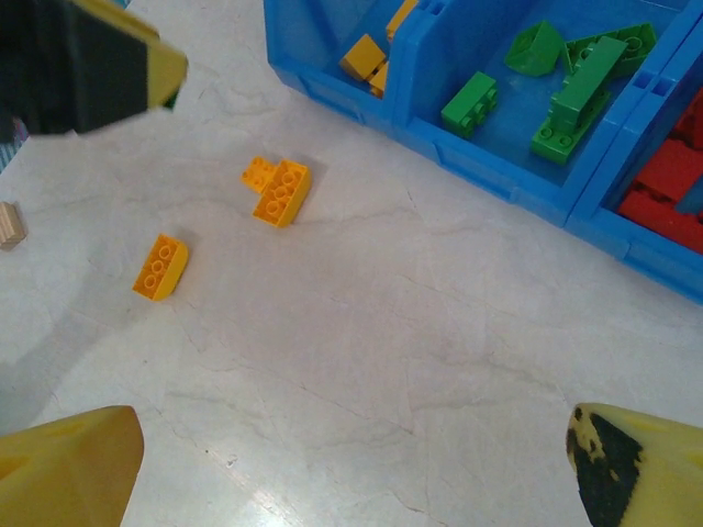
Turn the image a quarter turn counterclockwise. Which of the small green brick at (533,55) or the orange lego at (283,194) would then be further right?
Answer:
the orange lego
Which side of the orange lego at (283,194), left or right from the camera's view, can a gripper come in from sideways with no risk of bumping the small green brick at (533,55)?
Answer:
left
In a left-right flipped copy of this picture, which side would the orange lego at (283,194) be on relative to the small green brick at (533,55), right or left?
Answer:
right
If the image is covered over from the bottom upward, is the orange lego at (283,194) hidden before the small green brick at (533,55)?
Answer:
yes
Were the photo reflected across its vertical midline, where would the blue tray at (674,266) end up, left or right?
Answer:
left
